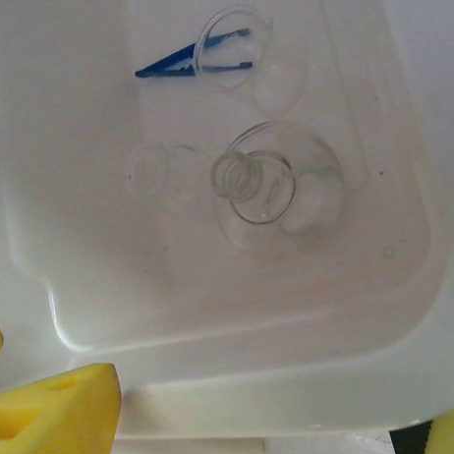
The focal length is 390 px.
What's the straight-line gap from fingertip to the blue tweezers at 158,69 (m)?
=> 0.286
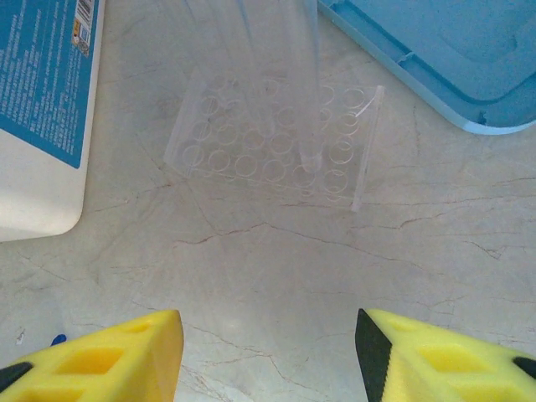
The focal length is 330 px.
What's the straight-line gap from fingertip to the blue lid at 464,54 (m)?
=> 0.240
